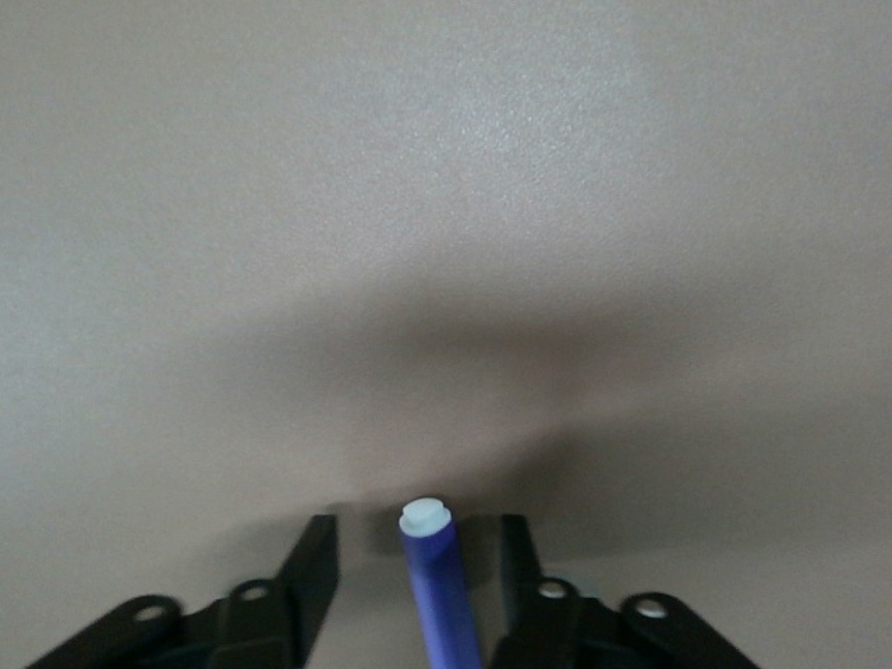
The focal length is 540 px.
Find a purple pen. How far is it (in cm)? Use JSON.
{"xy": [435, 580], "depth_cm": 14.9}
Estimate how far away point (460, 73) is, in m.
0.134
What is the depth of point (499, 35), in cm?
13.2
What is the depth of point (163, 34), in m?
0.137
